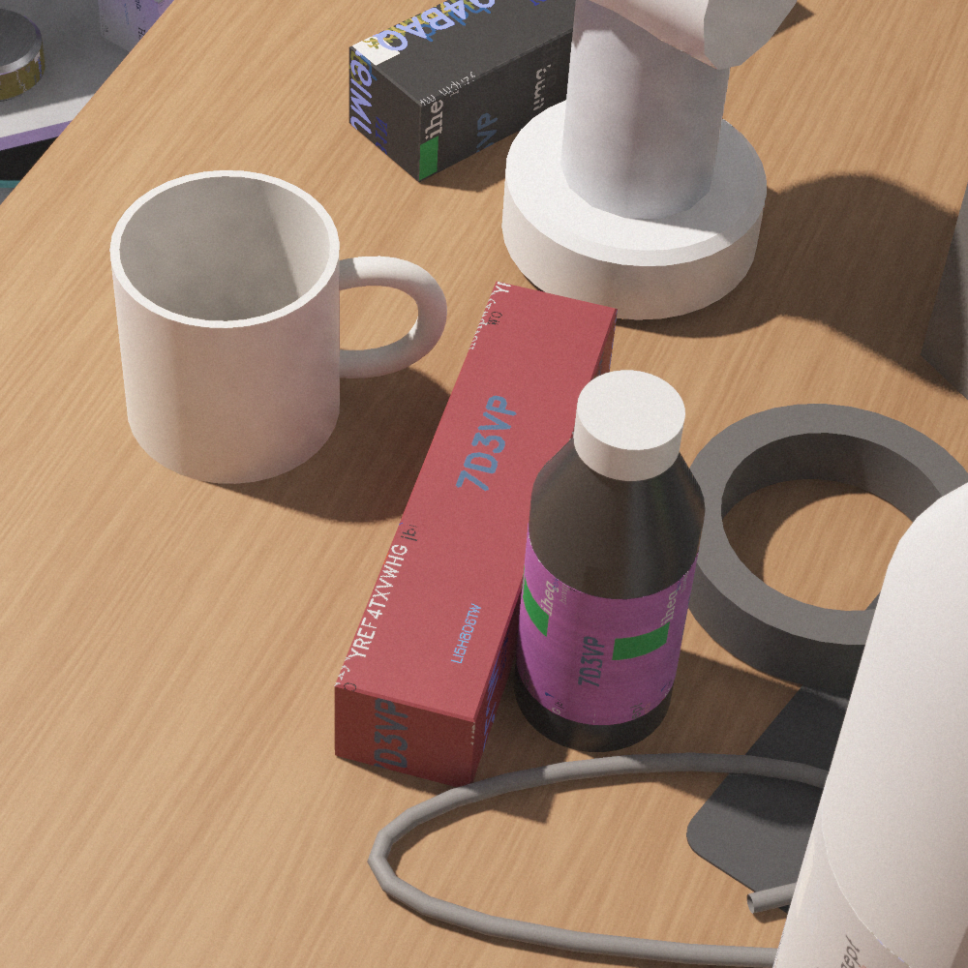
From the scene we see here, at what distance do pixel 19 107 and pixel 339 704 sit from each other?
1.258 m

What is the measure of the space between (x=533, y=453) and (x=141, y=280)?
150 millimetres

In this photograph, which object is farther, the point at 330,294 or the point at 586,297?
the point at 586,297

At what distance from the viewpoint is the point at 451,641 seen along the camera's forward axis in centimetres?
69.5

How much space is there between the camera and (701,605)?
74.4cm

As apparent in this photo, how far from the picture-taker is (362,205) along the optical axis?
0.876 m

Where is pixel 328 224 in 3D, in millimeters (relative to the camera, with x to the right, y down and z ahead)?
(-51, -86, 758)

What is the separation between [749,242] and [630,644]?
0.220 meters

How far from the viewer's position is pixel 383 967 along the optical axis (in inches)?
26.15

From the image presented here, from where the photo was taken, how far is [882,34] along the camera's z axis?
95.9cm

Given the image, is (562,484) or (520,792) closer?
(562,484)

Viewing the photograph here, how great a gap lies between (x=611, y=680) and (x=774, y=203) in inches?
10.68

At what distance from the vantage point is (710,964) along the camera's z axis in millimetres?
666

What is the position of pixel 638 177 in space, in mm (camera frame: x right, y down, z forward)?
(55, -109, 812)

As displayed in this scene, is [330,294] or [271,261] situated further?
[271,261]

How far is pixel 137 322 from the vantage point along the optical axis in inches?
29.07

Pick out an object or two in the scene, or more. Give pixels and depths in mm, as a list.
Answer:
- mug [255, 367]: 741 mm

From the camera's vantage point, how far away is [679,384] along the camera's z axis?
2.696 ft
